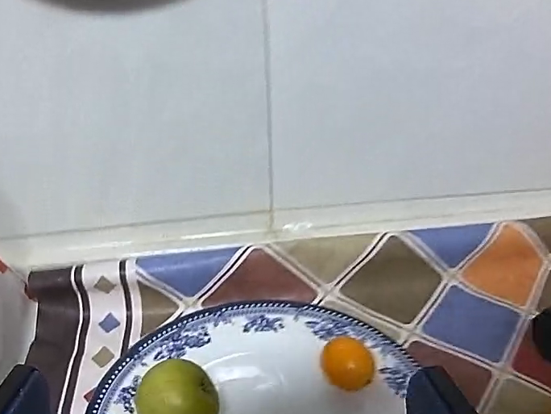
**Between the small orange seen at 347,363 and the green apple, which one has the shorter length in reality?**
small orange

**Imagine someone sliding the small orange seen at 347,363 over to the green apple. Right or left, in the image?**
left

